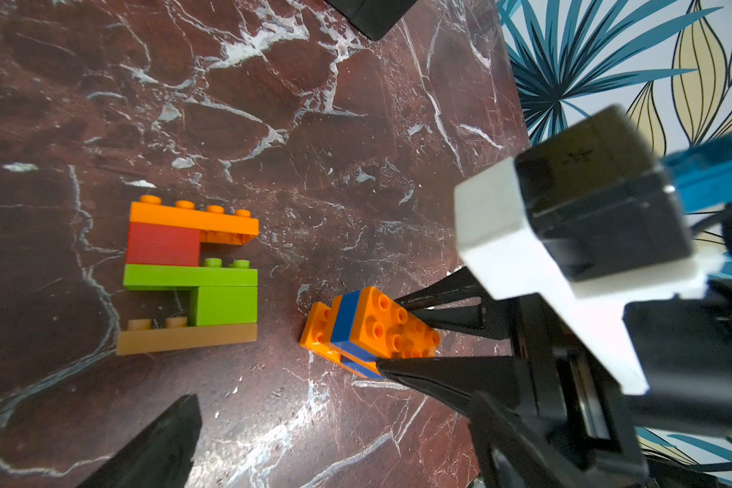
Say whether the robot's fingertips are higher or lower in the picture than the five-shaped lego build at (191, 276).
The robot's fingertips are lower in the picture.
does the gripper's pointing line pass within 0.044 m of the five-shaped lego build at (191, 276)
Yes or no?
no
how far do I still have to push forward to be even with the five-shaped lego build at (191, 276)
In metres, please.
Roughly 0.061 m ahead of the tips.
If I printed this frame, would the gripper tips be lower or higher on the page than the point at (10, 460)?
In the frame, the gripper tips appear higher than the point at (10, 460).
